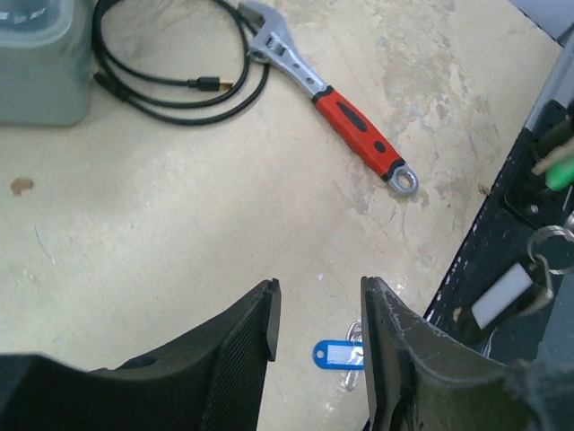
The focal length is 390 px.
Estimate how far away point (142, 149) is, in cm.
31.8
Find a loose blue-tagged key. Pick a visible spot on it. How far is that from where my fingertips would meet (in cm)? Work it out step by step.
Where the fingertips would meet: at (322, 281), depth ≈ 14.8 cm
Loose blue-tagged key: at (334, 354), depth ≈ 30.9 cm
Ahead = object depth - fingertip depth = 30.9 - 14.8 = 16.1 cm
Right of the fingertips ≈ 0.2 cm
Down from the fingertips ≈ 8.5 cm
Straight-line distance = √(ahead² + right² + down²) = √(16.1² + 0.2² + 8.5²) = 18.2 cm
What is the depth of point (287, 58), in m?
0.384
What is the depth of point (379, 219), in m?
0.370
